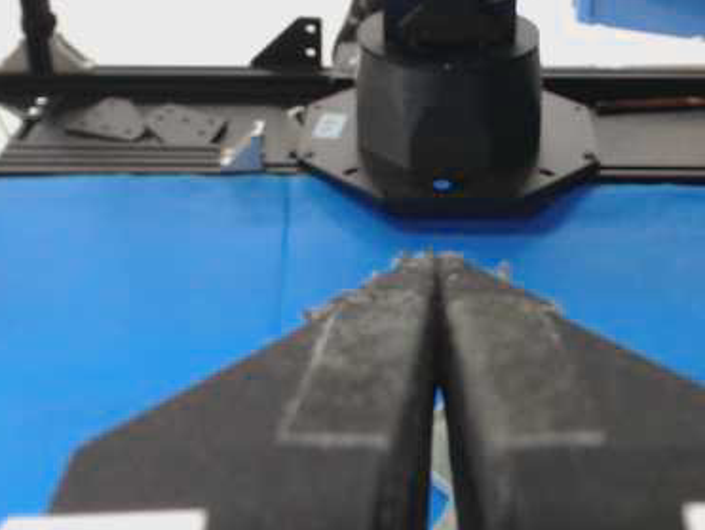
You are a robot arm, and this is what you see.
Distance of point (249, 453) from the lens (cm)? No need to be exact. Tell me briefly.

Point (249, 453) sits about 9 centimetres away.

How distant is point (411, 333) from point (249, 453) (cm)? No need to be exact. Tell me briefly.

Around 3 centimetres.

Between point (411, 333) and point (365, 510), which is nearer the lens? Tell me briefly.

I'd say point (365, 510).

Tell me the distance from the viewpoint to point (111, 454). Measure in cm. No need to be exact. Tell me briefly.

It's about 9 centimetres away.

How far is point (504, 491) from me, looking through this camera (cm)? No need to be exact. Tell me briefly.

About 9 centimetres.

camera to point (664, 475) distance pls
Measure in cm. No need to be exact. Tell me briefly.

About 8 centimetres.

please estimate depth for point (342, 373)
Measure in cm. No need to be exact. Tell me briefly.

11 centimetres.

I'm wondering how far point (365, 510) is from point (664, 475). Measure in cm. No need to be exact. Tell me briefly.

Approximately 2 centimetres.

